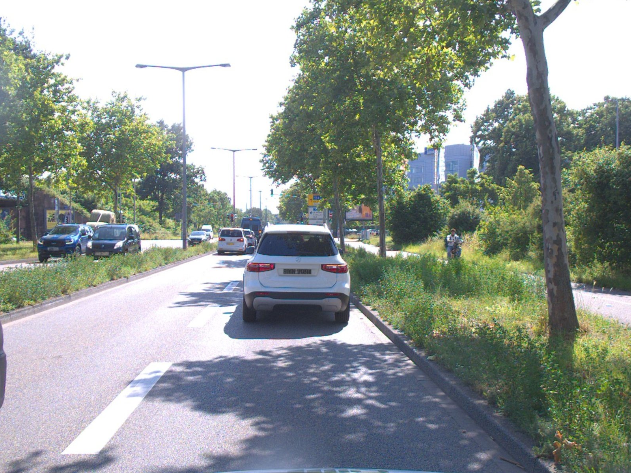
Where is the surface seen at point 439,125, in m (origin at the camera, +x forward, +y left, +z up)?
(23.61, -4.59, 3.90)

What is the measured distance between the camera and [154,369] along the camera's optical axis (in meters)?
7.04

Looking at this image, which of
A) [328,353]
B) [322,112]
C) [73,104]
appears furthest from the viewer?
[73,104]

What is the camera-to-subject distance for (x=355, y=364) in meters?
7.52

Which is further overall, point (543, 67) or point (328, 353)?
point (543, 67)

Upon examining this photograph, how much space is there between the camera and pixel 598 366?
664 cm

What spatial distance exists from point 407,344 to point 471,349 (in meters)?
1.38

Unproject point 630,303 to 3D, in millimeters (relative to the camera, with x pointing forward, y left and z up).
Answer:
(14066, -6883, -1401)

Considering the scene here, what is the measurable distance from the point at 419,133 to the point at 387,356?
15733mm

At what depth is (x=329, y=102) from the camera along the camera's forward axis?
67.6 feet

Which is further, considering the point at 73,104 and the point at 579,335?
the point at 73,104

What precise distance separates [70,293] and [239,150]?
60.3m

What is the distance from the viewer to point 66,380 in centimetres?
647

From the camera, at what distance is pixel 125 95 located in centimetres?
5489

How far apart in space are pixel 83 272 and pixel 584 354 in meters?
11.6

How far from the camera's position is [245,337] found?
30.7 ft

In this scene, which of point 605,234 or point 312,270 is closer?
point 312,270

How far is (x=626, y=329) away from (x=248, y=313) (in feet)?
19.5

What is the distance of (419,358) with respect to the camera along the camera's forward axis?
7.64 m

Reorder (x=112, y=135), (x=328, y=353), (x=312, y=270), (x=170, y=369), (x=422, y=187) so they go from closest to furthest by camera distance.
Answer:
(x=170, y=369), (x=328, y=353), (x=312, y=270), (x=112, y=135), (x=422, y=187)

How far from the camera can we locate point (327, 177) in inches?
1606

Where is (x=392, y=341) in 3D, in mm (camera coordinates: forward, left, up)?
(9090, -1089, -1431)

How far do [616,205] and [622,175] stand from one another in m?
0.89
